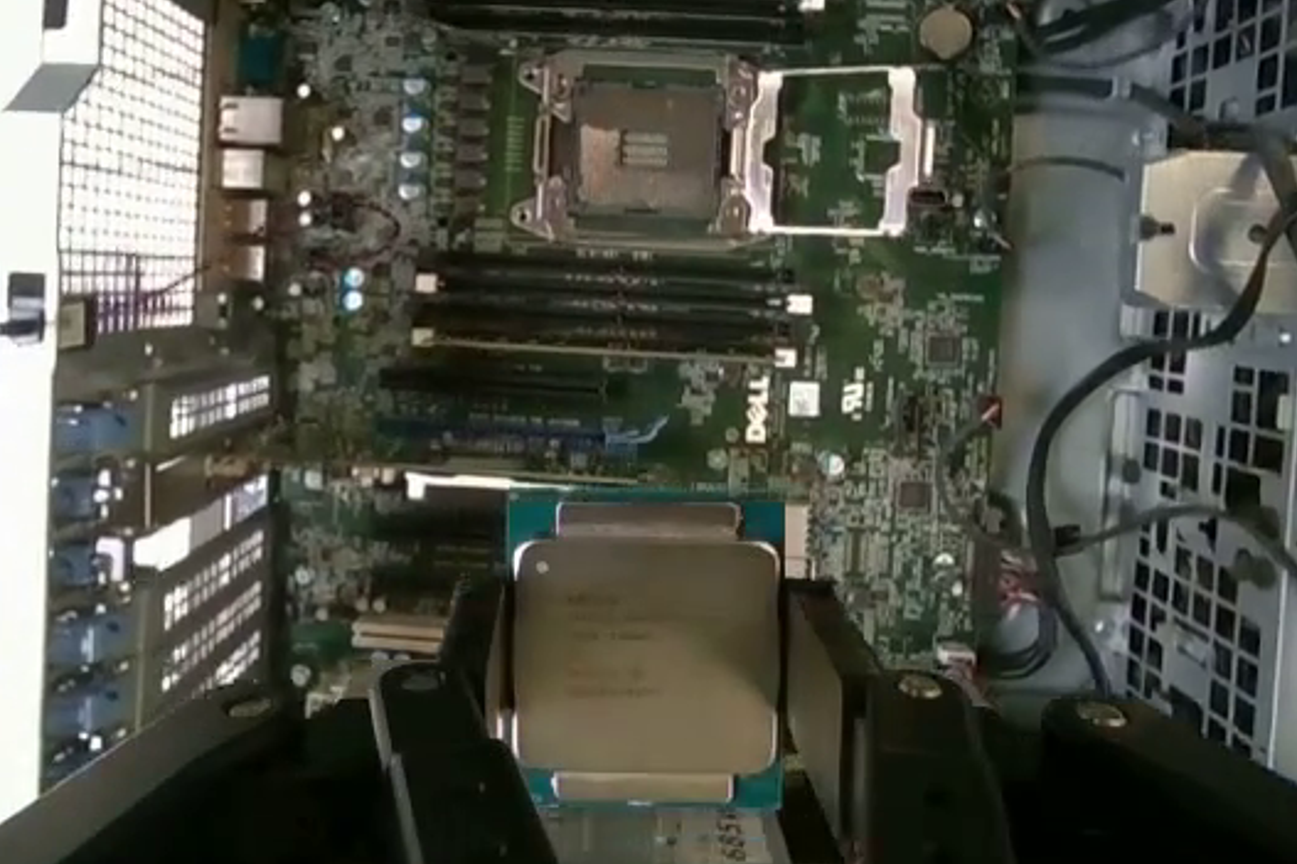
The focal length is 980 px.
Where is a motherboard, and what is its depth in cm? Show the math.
Location: (648, 193)
Edge pixels: (269, 307), (997, 307)
Apparent size = 997 - 269 = 728 px
Actual size ≈ 29.1 cm
Depth = focal length * actual size / apparent size = 980 * 29.1 / 728 = 39.2 cm
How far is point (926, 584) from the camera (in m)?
0.388
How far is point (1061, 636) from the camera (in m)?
0.386
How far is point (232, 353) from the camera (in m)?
0.367
